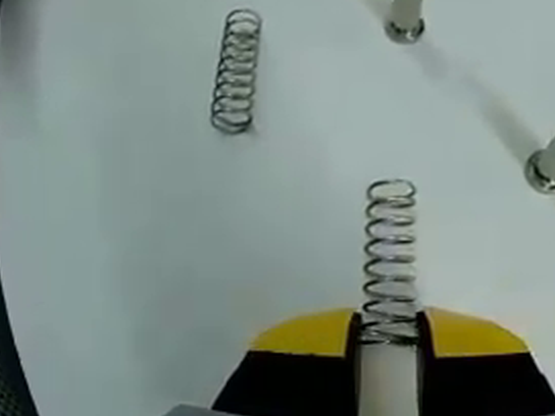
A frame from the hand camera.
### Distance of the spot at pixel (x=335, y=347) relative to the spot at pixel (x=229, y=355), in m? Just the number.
0.050

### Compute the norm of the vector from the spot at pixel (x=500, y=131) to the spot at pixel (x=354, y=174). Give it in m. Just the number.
0.058

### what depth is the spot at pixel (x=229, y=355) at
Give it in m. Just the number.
0.133

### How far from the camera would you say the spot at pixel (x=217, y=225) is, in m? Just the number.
0.150

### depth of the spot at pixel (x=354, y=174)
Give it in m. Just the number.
0.147

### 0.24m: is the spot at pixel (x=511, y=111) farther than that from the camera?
No.

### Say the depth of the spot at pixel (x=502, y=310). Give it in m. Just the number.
0.121

